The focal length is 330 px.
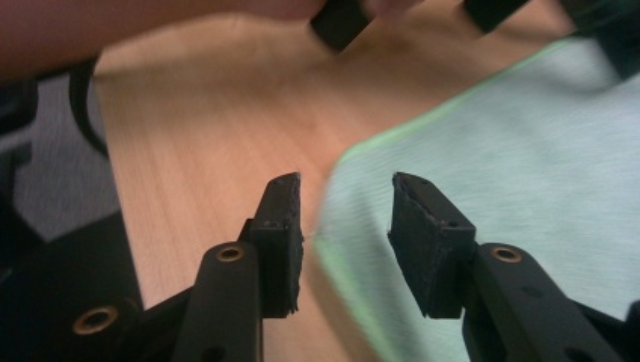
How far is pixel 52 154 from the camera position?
1.104 metres

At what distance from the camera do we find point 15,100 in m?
0.249

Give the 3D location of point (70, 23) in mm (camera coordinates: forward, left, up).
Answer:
(157, 120, 77)

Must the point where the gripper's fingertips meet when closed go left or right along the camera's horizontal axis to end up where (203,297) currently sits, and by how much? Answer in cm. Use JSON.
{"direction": "left", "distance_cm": 2.9}

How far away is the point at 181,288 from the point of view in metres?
0.127

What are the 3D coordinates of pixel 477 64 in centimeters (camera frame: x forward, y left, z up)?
(18.1, -8.9, 6.6)

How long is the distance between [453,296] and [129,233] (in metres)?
0.137

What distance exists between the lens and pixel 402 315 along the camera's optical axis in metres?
0.115

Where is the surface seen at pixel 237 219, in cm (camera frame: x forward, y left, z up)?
(14.4, 3.6, -1.7)

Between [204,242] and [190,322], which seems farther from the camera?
[204,242]

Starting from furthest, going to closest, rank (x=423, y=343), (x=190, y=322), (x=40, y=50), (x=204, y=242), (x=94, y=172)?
(x=94, y=172) → (x=40, y=50) → (x=204, y=242) → (x=423, y=343) → (x=190, y=322)

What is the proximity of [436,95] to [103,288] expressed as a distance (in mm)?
244

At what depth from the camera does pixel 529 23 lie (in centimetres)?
19.5

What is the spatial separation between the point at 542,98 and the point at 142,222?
20.1 cm

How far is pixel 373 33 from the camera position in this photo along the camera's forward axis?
0.207m

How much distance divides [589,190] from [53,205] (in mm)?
1252

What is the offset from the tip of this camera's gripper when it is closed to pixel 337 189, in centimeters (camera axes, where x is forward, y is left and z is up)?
(3.4, 0.1, 0.5)

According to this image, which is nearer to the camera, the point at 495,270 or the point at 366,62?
the point at 495,270

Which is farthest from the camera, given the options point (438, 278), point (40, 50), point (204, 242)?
point (40, 50)

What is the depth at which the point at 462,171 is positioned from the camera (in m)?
0.144

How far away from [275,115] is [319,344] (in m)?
0.115

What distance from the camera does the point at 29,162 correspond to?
43.22 inches

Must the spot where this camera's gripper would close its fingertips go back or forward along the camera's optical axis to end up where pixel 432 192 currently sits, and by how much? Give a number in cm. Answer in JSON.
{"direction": "back", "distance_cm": 2.5}

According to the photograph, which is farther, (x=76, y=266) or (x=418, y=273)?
(x=76, y=266)

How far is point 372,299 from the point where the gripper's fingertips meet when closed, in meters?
0.037

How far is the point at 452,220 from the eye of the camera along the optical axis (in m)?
0.073

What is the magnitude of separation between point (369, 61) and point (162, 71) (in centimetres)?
13.3
